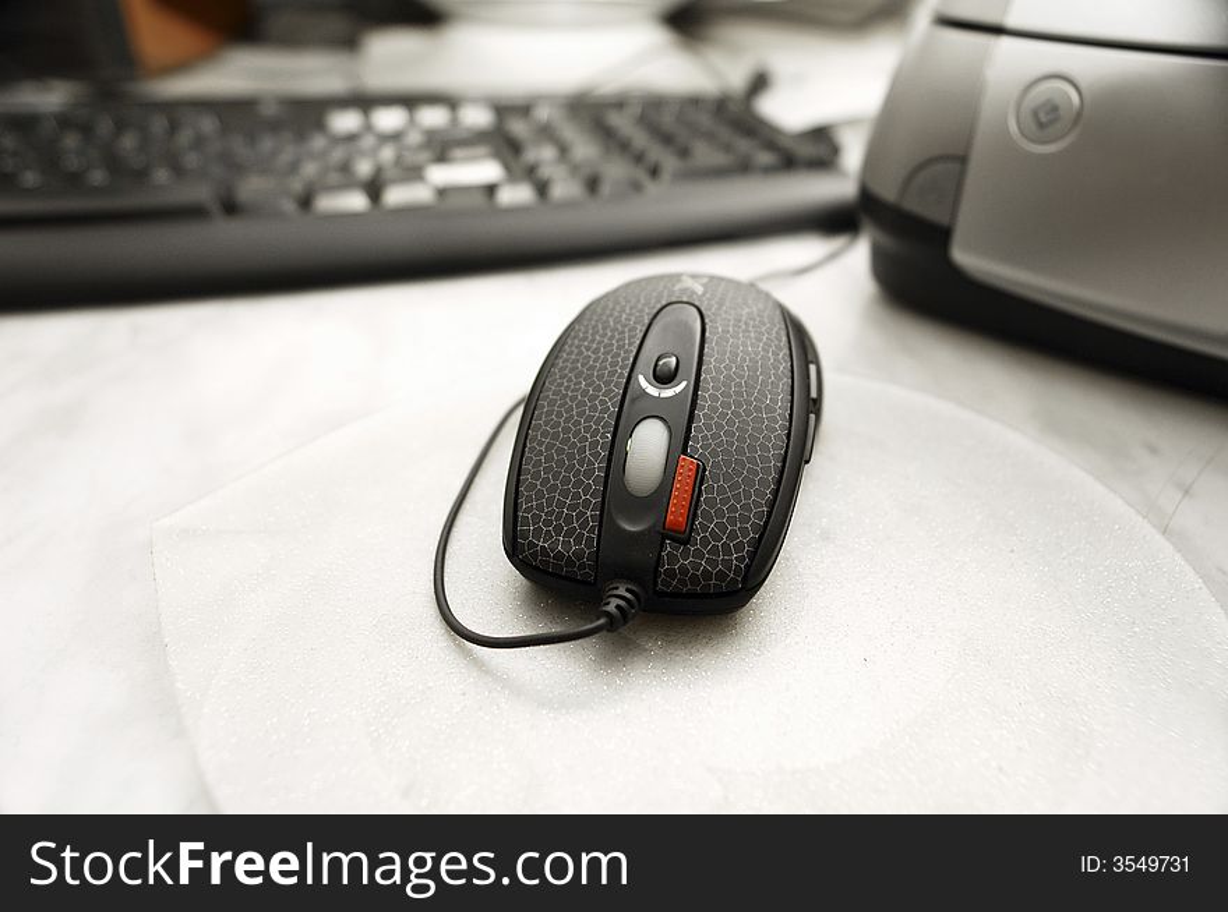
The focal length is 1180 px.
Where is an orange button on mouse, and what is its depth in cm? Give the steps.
Location: (683, 495)
Edges: (676, 534), (688, 456)
Span in pixels = √((688 - 676)² + (534 - 456)²) = 79 px
Physical span ≈ 2.1 cm
Depth = focal length × physical span / span in pixels = 1180 × 2.1 / 79 = 31.4 cm
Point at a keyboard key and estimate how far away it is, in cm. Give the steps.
Location: (465, 173)
Edges: (423, 175), (507, 172)
Span in pixels = √((507 - 423)² + (175 - 172)²) = 84 px
Physical span ≈ 3.7 cm
Depth = focal length × physical span / span in pixels = 1180 × 3.7 / 84 = 52.0 cm
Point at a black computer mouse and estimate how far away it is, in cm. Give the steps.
Location: (666, 445)
Edges: (579, 593), (755, 289)
Span in pixels = √((755 - 579)² + (593 - 289)²) = 351 px
Physical span ≈ 9.8 cm
Depth = focal length × physical span / span in pixels = 1180 × 9.8 / 351 = 32.9 cm
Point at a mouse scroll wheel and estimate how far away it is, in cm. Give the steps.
Location: (646, 456)
Edges: (638, 497), (655, 419)
Span in pixels = √((655 - 638)² + (497 - 419)²) = 80 px
Physical span ≈ 2.2 cm
Depth = focal length × physical span / span in pixels = 1180 × 2.2 / 80 = 32.5 cm
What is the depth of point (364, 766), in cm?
28.9
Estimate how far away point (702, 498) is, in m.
0.316
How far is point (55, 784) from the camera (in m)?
0.289
